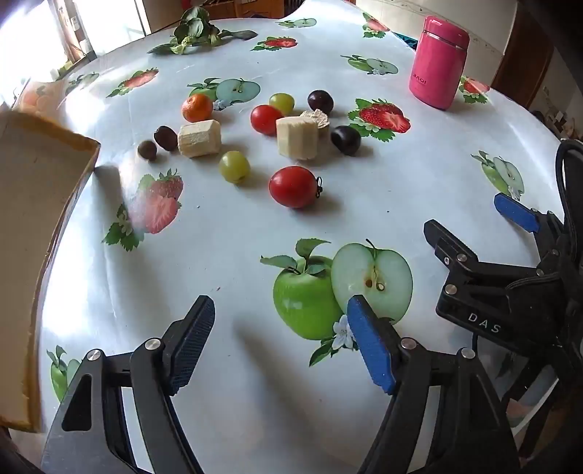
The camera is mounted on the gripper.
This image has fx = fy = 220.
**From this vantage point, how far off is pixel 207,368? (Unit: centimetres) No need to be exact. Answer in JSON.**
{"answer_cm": 12}

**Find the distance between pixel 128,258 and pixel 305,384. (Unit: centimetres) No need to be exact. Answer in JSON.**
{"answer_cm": 16}

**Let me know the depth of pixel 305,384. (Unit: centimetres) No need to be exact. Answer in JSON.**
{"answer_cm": 11}

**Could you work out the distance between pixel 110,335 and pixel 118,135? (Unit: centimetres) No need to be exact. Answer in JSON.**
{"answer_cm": 24}

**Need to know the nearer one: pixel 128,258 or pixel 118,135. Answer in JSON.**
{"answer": "pixel 128,258"}

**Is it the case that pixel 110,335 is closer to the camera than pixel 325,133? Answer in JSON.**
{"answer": true}

